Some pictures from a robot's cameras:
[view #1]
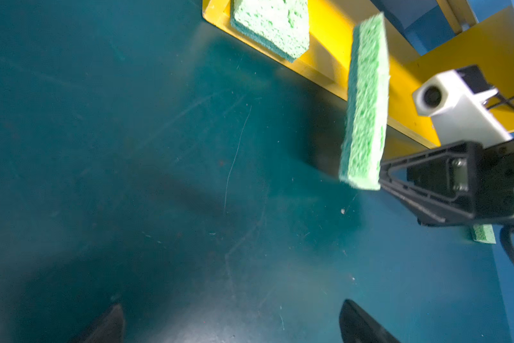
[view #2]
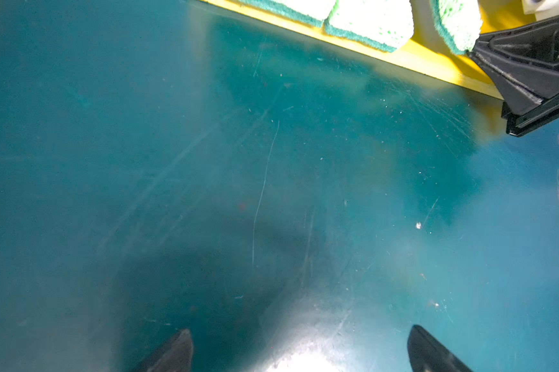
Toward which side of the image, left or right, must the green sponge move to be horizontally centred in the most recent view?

Left.

